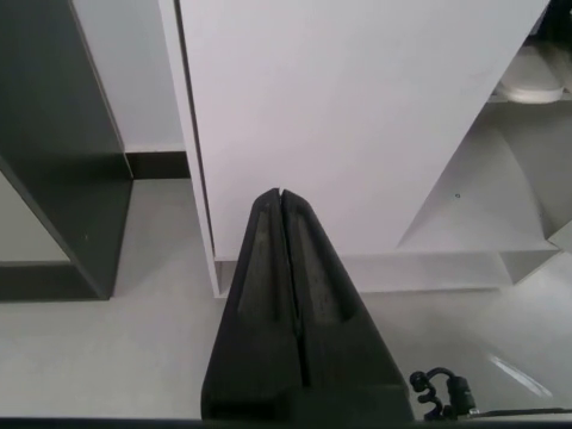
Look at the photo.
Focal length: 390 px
I want to know how far the pale floor at <47, 358> is from the camera. A rough figure will do. Tell me briefly.
Answer: Roughly 21 inches.
Report the point-to-point distance between the pale floor at <47, 358> and the slippers at <542, 80>. A rough figure will do. Tell me briefly.
Answer: roughly 27 inches
how far the surface at <524, 311> from the surface at <439, 128>
A rough figure will do. Tell me briefly.
Answer: Estimated: 17 inches.
Would the surface at <365, 209> be more than 33 inches from the camera in this shot?
Answer: no
